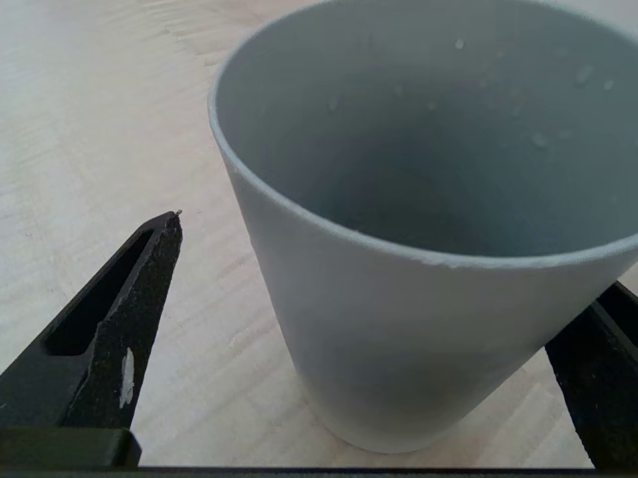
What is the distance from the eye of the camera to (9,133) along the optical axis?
253mm

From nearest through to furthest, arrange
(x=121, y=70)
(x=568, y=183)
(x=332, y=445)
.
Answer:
(x=568, y=183) < (x=332, y=445) < (x=121, y=70)

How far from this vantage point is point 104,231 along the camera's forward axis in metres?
0.200

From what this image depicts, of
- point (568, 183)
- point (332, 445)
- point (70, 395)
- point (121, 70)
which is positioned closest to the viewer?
point (70, 395)

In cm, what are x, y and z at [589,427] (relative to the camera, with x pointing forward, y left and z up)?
(8.6, -5.3, -3.7)

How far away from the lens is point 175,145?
248 mm

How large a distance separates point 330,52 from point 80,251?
0.503ft

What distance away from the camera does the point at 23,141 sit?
0.248 metres

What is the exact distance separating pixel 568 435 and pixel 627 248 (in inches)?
4.67

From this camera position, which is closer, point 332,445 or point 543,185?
point 543,185

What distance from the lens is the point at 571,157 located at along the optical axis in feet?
0.296

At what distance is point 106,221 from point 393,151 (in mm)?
151

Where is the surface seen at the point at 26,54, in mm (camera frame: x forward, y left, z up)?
(324, 224, 142)

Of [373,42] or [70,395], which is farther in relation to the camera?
[373,42]

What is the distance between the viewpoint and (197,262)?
188mm

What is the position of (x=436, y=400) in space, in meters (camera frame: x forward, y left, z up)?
(0.088, -0.024, -0.033)

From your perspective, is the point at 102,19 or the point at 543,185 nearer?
the point at 543,185

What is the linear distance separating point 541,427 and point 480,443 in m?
0.022

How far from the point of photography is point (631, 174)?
0.076 metres

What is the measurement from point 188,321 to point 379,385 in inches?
4.09

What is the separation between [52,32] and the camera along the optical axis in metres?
0.350

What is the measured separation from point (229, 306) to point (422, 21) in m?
0.122

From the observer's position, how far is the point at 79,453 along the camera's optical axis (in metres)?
0.059
